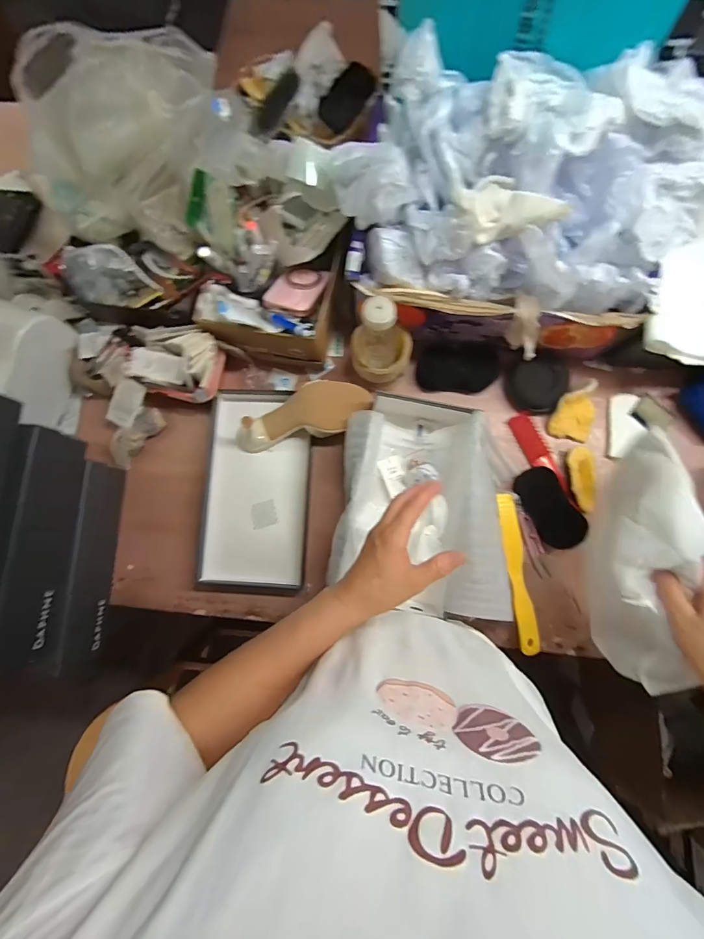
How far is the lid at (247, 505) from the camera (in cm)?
63.9
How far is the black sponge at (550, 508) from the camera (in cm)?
60.0
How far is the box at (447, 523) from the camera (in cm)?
58.0
